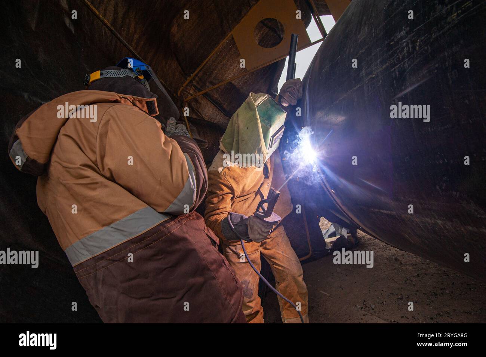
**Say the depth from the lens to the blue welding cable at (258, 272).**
approximately 66.7 inches

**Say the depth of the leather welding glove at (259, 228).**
approximately 60.8 inches

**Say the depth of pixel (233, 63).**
approximately 110.6 inches

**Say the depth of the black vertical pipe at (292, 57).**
approximately 79.8 inches

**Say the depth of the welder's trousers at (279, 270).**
approximately 76.6 inches

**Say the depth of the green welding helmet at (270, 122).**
approximately 57.9 inches

